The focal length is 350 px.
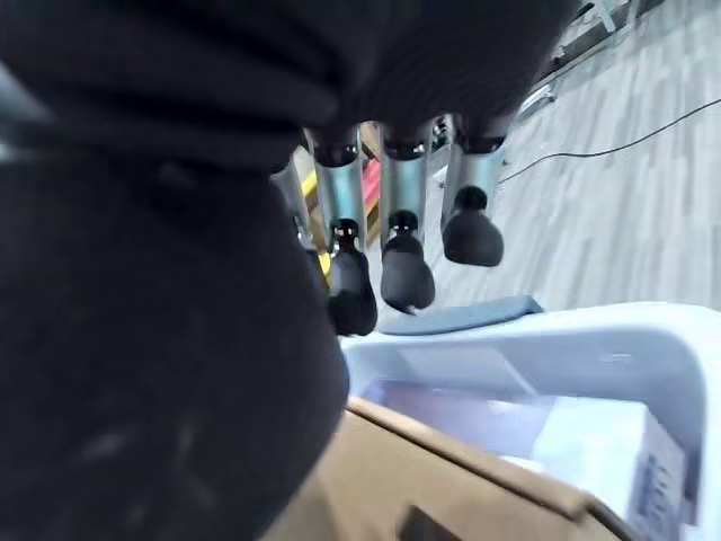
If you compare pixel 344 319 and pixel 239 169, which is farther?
pixel 344 319

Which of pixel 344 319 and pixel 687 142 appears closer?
pixel 344 319

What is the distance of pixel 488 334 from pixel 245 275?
0.269m

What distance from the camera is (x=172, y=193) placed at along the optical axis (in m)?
0.060

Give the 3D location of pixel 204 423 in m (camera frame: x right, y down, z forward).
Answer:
(-0.023, 0.023, 0.060)

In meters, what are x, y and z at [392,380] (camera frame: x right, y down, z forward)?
(0.059, 0.110, 0.425)

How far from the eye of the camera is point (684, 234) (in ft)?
2.639

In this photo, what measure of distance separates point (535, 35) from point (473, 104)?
0.016 metres

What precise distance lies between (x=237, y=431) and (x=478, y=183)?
0.345ft

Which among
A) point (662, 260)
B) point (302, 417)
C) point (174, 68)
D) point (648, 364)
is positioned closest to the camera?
point (174, 68)

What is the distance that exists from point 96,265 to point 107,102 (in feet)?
0.076

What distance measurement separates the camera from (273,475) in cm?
6.8

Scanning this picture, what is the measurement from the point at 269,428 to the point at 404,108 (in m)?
0.072

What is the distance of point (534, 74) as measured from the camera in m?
0.075

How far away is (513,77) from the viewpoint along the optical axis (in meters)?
0.073

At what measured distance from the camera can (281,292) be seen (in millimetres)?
72

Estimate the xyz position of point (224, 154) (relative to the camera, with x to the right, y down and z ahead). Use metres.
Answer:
(-0.021, -0.024, 0.063)

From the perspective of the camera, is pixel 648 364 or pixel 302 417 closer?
pixel 302 417

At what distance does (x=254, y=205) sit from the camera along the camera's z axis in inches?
2.74

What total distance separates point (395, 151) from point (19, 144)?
0.086 metres

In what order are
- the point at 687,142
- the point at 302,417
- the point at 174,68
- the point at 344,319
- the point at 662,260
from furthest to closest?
the point at 687,142, the point at 662,260, the point at 344,319, the point at 302,417, the point at 174,68

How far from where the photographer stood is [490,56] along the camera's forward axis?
68mm

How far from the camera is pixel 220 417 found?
2.42 inches
